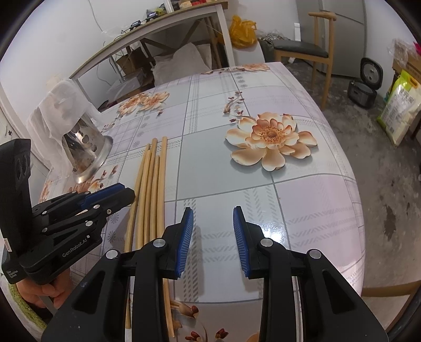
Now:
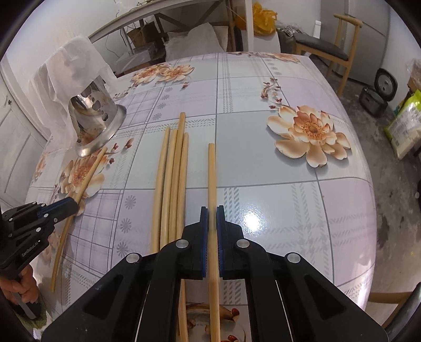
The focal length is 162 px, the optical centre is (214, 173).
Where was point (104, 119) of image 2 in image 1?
[94, 150]
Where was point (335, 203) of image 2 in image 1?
[294, 203]
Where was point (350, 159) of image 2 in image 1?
[314, 156]
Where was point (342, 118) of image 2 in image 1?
[311, 116]
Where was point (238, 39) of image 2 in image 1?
[222, 55]
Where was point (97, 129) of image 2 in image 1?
[89, 159]
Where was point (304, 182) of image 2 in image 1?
[258, 187]
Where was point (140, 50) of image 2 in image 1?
[130, 77]
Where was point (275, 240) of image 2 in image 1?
[230, 242]
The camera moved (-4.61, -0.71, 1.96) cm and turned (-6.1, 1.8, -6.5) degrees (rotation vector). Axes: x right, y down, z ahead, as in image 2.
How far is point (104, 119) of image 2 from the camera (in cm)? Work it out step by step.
In image 1: (94, 150)
Lens distortion: too large to triangulate
Depth ≈ 19.1 cm
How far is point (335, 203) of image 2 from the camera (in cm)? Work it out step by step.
In image 1: (294, 203)
Lens distortion: too large to triangulate
Depth ≈ 11.6 cm
